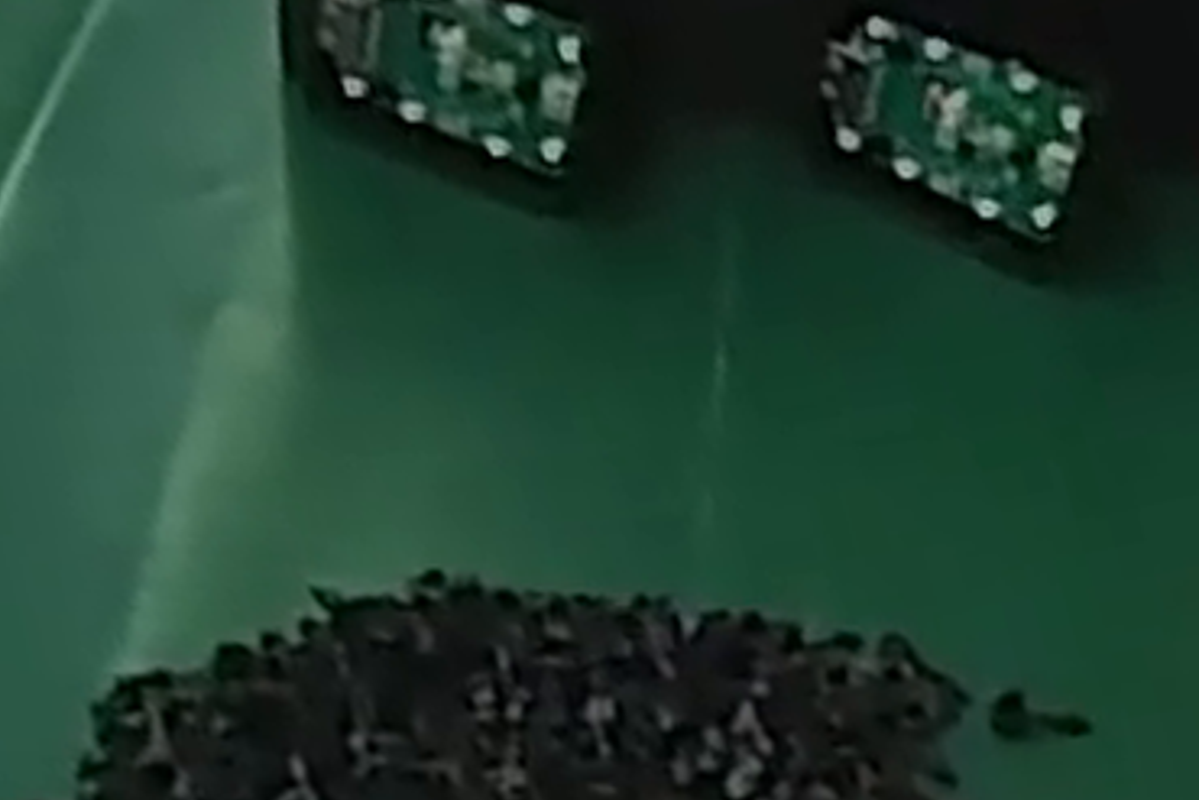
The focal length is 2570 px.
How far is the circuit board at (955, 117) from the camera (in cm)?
55.5
